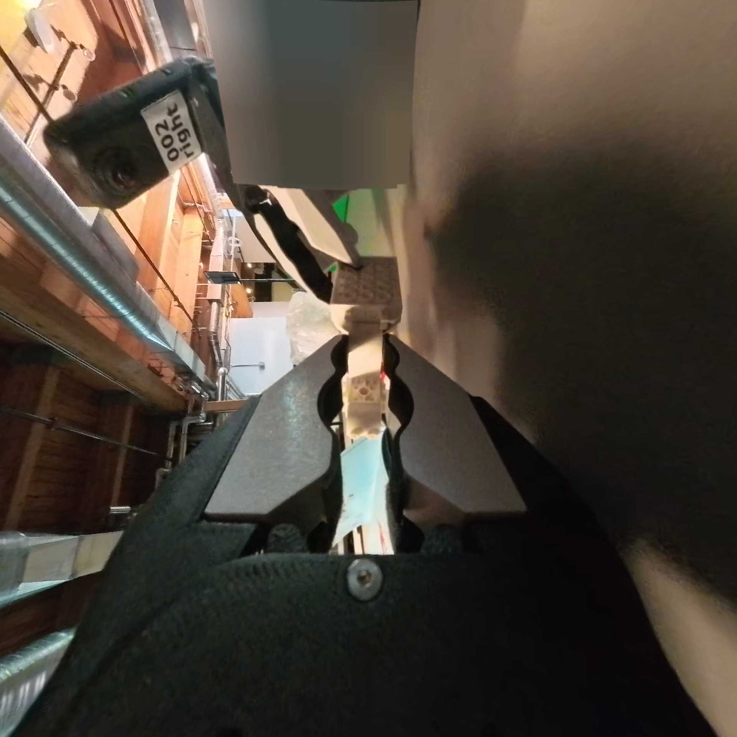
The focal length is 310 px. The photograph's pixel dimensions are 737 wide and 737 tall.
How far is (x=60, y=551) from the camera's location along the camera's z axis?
7.864 feet

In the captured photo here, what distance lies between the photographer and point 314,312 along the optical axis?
605mm

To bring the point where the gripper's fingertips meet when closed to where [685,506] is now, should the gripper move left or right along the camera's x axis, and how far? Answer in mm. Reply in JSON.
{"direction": "right", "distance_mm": 55}

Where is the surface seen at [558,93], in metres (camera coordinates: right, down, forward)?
(0.047, -0.067, 0.076)

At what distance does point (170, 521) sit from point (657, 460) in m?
0.10

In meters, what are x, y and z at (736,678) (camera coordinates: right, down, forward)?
(0.058, 0.048, 0.048)

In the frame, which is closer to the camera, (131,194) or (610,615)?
(610,615)

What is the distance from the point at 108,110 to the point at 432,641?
0.27m

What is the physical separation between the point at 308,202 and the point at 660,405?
0.16 metres

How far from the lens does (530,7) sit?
0.273 feet

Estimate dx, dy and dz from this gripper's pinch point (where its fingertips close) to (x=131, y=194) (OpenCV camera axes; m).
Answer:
(-0.152, -0.096, 0.045)

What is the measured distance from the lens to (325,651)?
43 millimetres

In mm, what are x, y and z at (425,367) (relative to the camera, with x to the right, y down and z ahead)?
(20, 0, 109)

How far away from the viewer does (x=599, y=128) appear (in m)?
0.07

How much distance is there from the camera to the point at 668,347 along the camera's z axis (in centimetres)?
5.6

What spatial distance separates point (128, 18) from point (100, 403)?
16.708 ft

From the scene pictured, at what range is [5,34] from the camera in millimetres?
2492

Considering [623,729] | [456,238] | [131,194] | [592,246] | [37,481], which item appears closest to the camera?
[623,729]

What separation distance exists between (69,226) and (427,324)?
3.30 meters

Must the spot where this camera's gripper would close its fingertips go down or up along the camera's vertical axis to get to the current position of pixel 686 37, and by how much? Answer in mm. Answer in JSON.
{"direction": "up", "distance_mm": 39}

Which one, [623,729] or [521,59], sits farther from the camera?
[521,59]

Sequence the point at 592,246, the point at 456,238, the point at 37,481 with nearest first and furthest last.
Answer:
the point at 592,246
the point at 456,238
the point at 37,481

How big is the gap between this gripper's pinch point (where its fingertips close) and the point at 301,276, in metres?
0.08

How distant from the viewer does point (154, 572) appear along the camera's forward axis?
54 millimetres

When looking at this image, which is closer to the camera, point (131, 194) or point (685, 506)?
point (685, 506)

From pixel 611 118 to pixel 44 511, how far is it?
4.45 meters

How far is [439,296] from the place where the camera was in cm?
15.0
